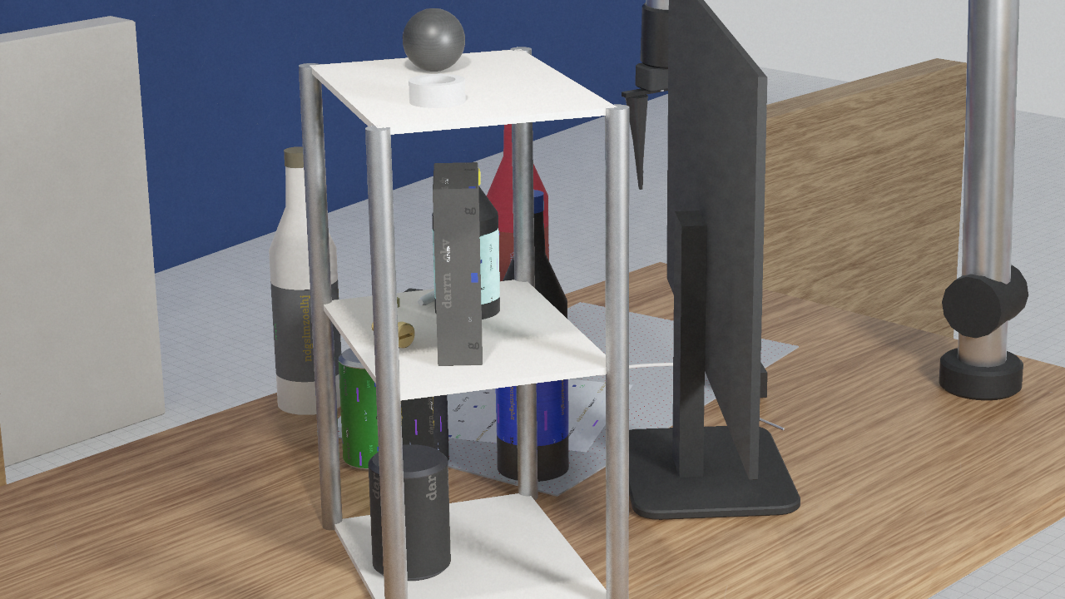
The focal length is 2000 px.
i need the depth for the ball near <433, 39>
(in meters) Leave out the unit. 1.78
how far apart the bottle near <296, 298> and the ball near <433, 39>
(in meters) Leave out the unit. 0.54
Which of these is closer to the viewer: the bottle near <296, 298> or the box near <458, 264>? box
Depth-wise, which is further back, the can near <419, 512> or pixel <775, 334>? pixel <775, 334>
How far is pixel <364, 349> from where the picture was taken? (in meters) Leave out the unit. 1.79
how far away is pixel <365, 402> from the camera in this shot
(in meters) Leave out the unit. 2.09
